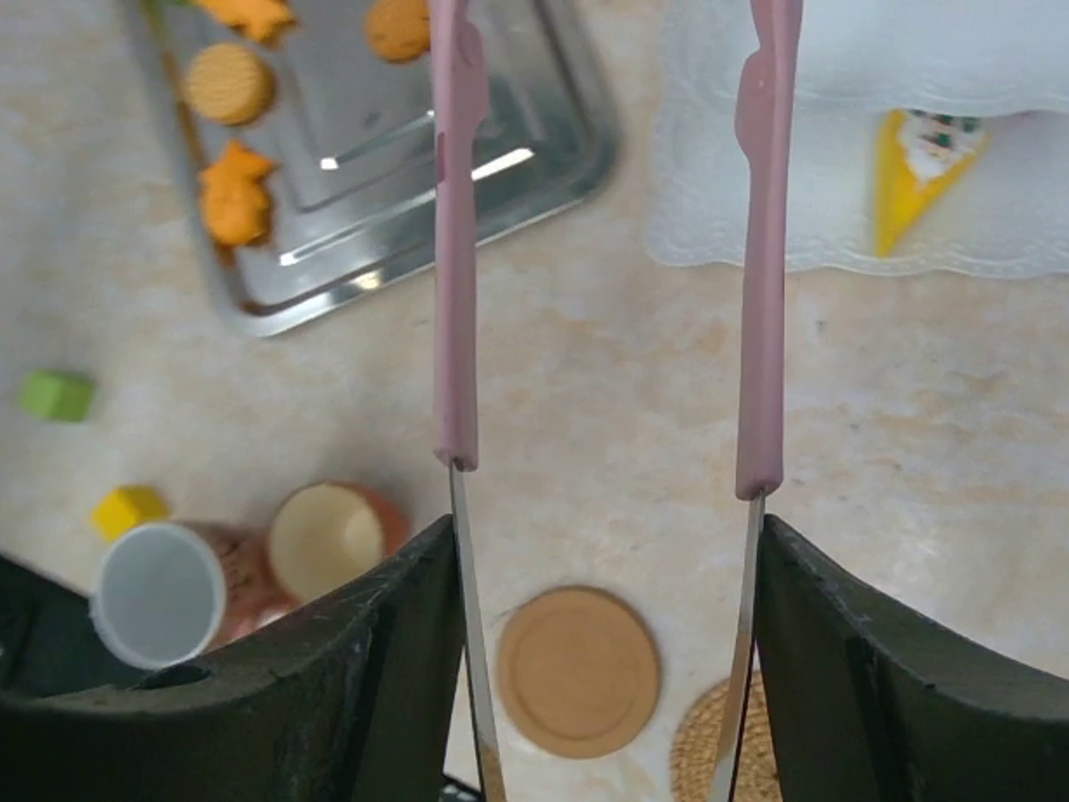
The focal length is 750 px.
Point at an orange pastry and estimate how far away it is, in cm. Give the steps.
Location: (235, 203)
Edges: (231, 246), (240, 142)
Size in the image = √((240 - 231)² + (246 - 142)²) = 104 px
Actual size ≈ 6.3 cm
Depth = focal length × actual size / size in the image = 750 × 6.3 / 104 = 45.4 cm
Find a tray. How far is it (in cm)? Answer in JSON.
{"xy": [342, 131], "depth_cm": 44.6}
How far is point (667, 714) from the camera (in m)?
0.397
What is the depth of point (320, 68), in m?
0.451
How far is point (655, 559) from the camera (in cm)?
40.4
